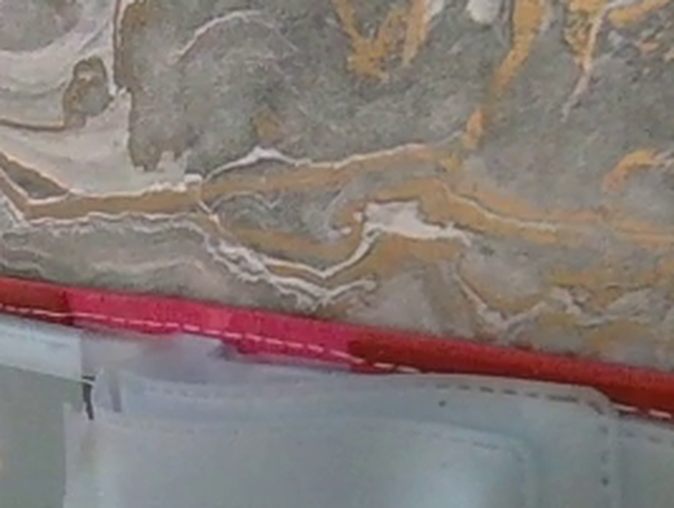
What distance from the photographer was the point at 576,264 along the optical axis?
85 mm

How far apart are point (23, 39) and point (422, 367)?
66mm

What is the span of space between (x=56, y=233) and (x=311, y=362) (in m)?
0.04

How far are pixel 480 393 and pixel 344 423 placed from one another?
0.01 meters

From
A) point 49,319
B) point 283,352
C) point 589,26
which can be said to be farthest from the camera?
point 49,319

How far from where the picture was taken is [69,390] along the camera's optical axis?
0.387 ft

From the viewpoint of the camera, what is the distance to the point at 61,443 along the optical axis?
12.1 centimetres

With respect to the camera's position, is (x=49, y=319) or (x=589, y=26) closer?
(x=589, y=26)

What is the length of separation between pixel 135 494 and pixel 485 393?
0.150ft

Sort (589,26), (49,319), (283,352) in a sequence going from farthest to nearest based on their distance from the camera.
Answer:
1. (49,319)
2. (283,352)
3. (589,26)

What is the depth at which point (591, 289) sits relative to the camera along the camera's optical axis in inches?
3.35

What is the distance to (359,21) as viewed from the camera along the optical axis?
0.09 metres

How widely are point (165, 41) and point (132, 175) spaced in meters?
0.02

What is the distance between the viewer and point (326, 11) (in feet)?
0.31

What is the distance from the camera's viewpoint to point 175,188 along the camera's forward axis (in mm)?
113

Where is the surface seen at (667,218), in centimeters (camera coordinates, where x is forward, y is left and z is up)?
(8.0, -2.6, 0.3)

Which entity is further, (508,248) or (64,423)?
(64,423)

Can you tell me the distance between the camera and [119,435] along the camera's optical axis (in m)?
0.11

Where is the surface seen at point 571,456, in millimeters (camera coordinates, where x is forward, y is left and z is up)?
(86, -20, -18)

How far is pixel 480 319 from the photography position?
0.09 metres

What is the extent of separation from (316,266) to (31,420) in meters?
0.05

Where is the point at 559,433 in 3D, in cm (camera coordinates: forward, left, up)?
(8.6, -1.9, -1.6)
